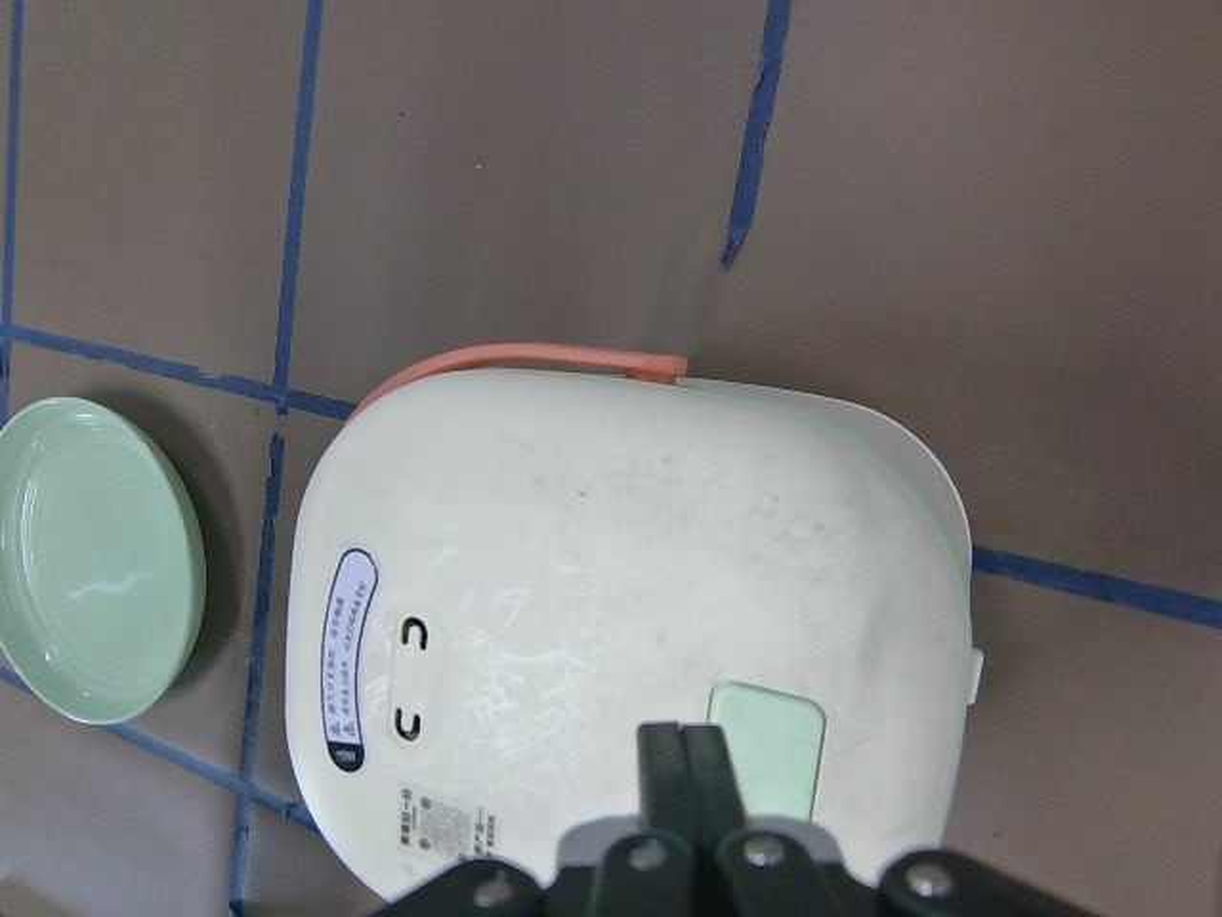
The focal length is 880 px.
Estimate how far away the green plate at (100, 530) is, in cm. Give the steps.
Physical size ≈ 19.6 cm
Opposite edges: (102, 407), (102, 723)
Apparent size = 723 − 407 = 316 px
Depth = focal length × physical size / apparent size = 880 × 19.6 / 316 = 54.6 cm
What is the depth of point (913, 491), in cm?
20.7
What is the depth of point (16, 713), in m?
0.612
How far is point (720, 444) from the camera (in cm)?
20.2
